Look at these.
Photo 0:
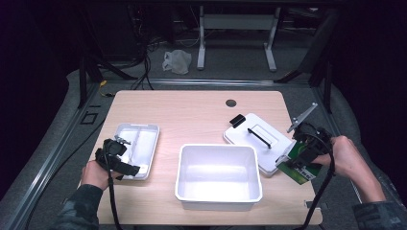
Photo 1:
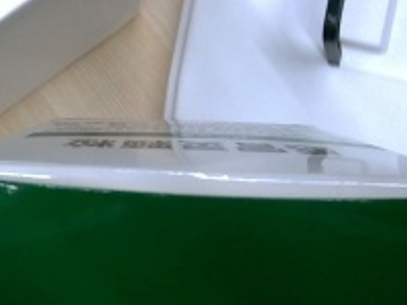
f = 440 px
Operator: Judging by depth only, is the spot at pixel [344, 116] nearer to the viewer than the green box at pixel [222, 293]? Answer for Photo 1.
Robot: no
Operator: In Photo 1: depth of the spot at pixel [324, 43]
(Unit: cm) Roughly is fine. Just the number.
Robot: 24
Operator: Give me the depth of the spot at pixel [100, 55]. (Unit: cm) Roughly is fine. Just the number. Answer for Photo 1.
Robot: 28
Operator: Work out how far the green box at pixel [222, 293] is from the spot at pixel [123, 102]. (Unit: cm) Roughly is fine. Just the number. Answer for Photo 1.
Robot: 23
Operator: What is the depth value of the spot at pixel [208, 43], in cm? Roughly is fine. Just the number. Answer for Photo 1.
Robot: 26
